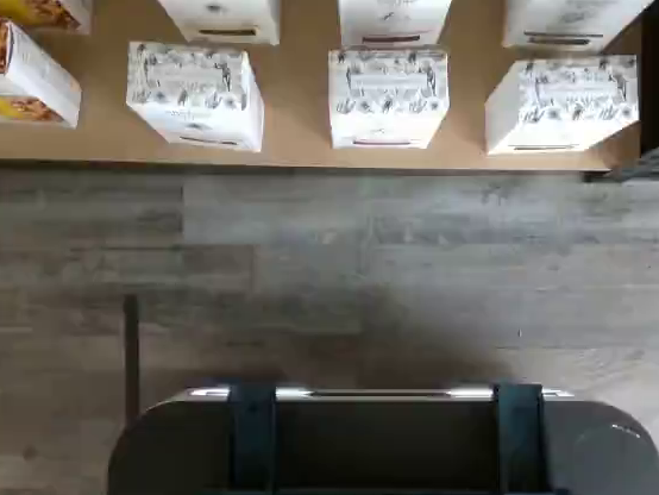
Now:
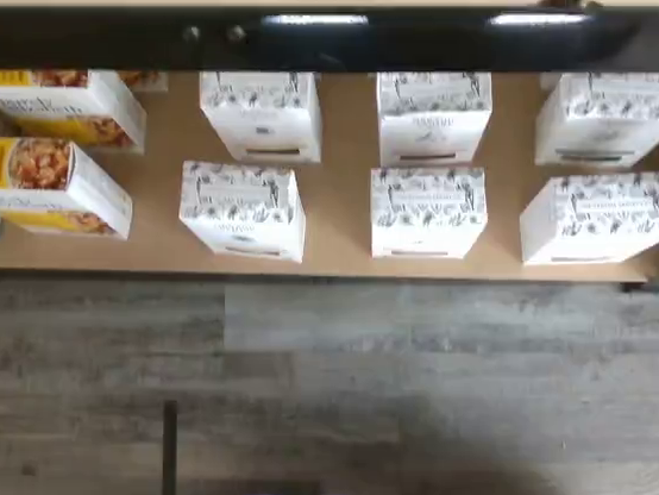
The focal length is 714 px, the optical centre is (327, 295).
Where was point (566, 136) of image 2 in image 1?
[534, 16]
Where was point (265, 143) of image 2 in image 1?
[219, 23]
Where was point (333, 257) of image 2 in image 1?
[293, 147]
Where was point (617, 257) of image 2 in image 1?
[581, 145]
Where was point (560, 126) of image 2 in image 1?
[528, 5]
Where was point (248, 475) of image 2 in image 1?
[211, 366]
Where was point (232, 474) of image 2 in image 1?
[196, 365]
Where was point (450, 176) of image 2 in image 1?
[411, 59]
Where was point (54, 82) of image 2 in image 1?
out of view
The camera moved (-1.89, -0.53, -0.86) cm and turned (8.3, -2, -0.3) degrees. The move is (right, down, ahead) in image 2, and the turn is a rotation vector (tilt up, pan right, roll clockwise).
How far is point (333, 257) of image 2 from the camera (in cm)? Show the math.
In image 1: (293, 147)
Lens distortion: small
Corrected for the turn = (293, 147) rotated by (-8.3, 2, 0.3) degrees = (319, 252)
Disparity in x = 319 - 333 = -14 px
Pixels from centre = 319 - 327 = -8 px
Depth = (focal length * move right - pixels from centre * move ahead) / disparity = (714 * (-1.89) - (-8) * (-0.86)) / (-14) = (-1349.46 - 6.88) / (-14) = -1356.34 / (-14) = 96.9 cm
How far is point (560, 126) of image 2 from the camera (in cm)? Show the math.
In image 1: (528, 5)
Lens distortion: small
Corrected for the turn = (528, 5) rotated by (-8.3, 2, 0.3) degrees = (546, 118)
Disparity in x = 546 - 560 = -14 px
Pixels from centre = 546 - 327 = 219 px
Depth = (focal length * move right - pixels from centre * move ahead) / disparity = (714 * (-1.89) - 219 * (-0.86)) / (-14) = (-1349.46 - (-188.34)) / (-14) = -1161.12 / (-14) = 82.9 cm
